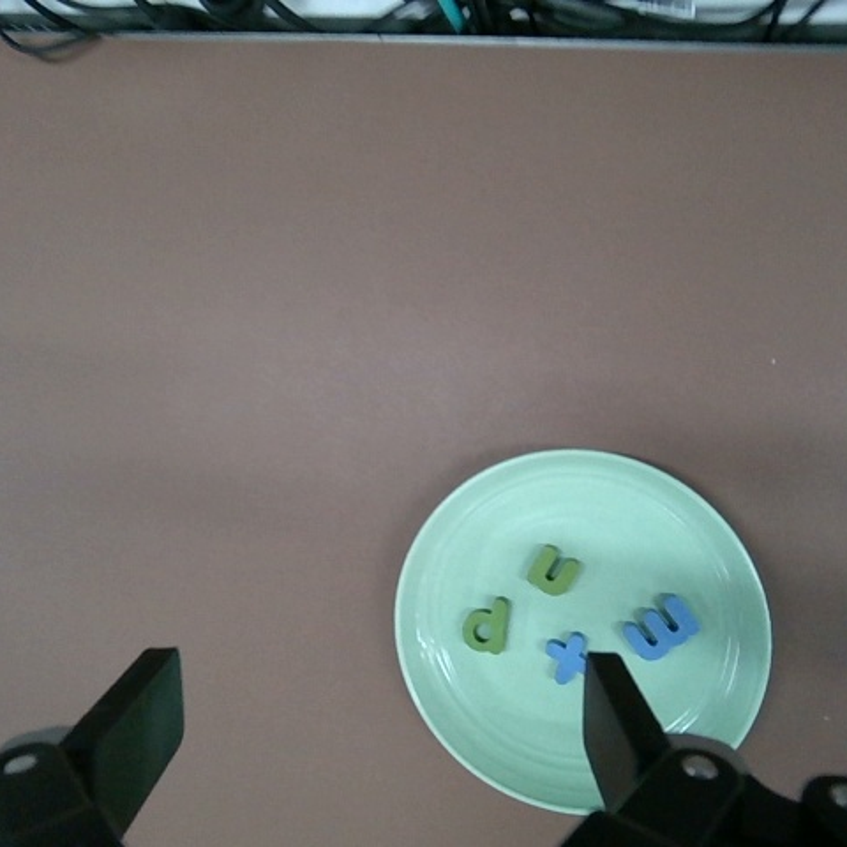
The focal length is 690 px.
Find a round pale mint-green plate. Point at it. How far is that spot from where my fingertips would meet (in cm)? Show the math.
Where the fingertips would meet: at (382, 689), depth: about 16.4 cm
Round pale mint-green plate: at (650, 542), depth: about 37.8 cm
Forward = object depth - fingertip depth = 37.8 - 16.4 = 21.4 cm
Right of the fingertips: about 13.5 cm
Down from the fingertips: about -0.1 cm
Total distance = sqrt(forward^2 + right^2 + down^2) = sqrt(21.4^2 + 13.5^2 + (-0.1)^2) = 25.3 cm
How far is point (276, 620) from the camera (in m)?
0.436
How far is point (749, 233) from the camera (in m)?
0.368
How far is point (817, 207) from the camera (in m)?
0.360
